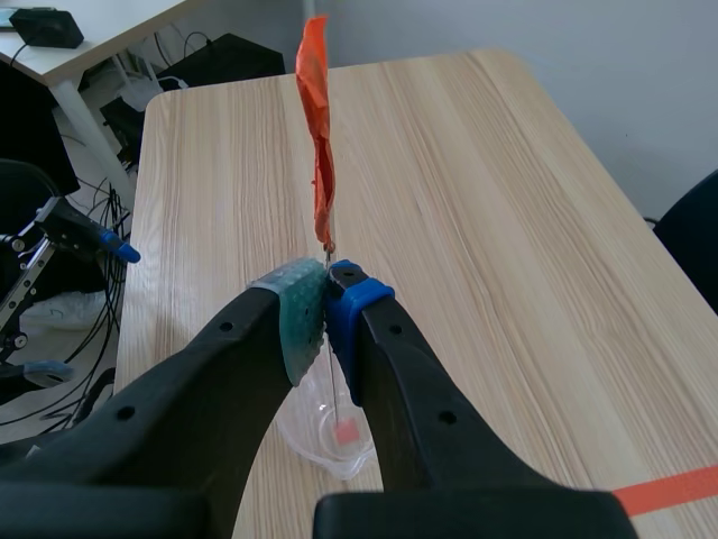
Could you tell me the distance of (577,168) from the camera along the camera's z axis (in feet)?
1.88

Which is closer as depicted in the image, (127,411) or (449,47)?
(127,411)

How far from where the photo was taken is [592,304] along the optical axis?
457 mm

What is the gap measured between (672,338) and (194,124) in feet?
2.20

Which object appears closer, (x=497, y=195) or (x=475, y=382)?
(x=475, y=382)

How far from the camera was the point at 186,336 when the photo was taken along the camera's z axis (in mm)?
452

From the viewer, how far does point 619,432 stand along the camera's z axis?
38.2cm

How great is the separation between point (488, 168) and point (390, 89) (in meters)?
0.22

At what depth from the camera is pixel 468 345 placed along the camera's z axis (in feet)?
1.43

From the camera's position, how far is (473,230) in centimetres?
52.0

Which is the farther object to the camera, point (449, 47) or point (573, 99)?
point (449, 47)

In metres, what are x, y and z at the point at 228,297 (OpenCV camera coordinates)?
(-0.150, 0.032, 0.478)

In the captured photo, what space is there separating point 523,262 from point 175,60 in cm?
134.8

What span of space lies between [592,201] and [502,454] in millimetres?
556

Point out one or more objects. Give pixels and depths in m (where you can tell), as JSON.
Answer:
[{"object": "empty cup", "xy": [327, 431], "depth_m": 0.384}, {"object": "ribbon", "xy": [316, 125]}]

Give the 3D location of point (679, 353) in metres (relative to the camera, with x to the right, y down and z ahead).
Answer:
(0.305, 0.084, 0.422)

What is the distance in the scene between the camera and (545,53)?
0.92 metres

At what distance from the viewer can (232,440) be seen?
85 mm
